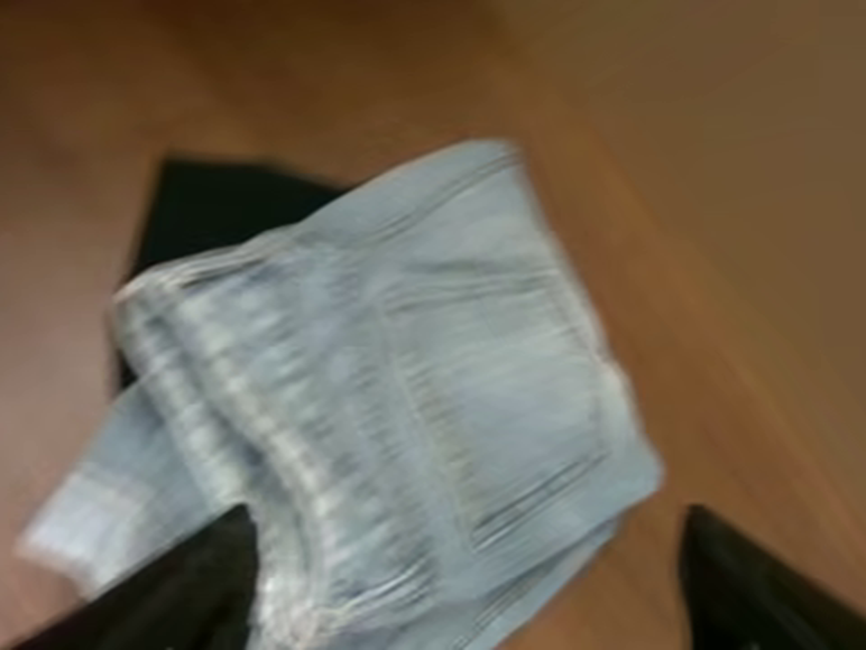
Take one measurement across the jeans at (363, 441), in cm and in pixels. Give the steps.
True span ≈ 30.6 cm
Opposite edges: (56, 568), (605, 341)
Span in pixels = sqrt((605 - 56)^2 + (568 - 341)^2) = 594 px
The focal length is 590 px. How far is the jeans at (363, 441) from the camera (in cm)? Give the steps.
Depth = focal length * true span / span in pixels = 590 * 30.6 / 594 = 30.4 cm
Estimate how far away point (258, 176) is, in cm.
37.2
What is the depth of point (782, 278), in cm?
46.6
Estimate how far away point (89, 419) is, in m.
0.292
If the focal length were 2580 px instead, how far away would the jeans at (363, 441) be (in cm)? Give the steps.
Depth = focal length * true span / span in pixels = 2580 * 30.6 / 594 = 132.9 cm
